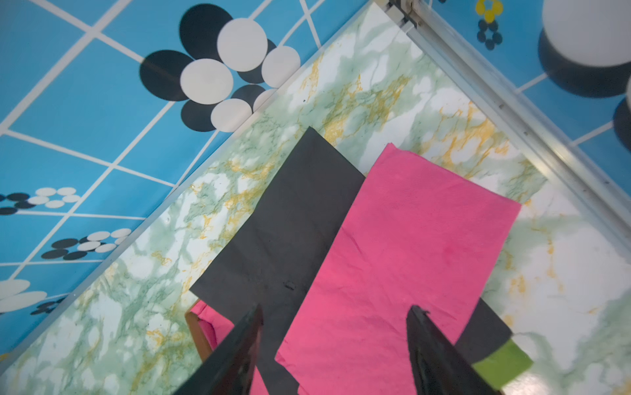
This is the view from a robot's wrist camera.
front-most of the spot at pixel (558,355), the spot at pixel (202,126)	The spot at pixel (558,355).
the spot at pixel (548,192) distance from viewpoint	19 cm.
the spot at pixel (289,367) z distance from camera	20 cm.
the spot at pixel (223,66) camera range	25 cm.
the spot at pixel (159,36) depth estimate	20 cm.
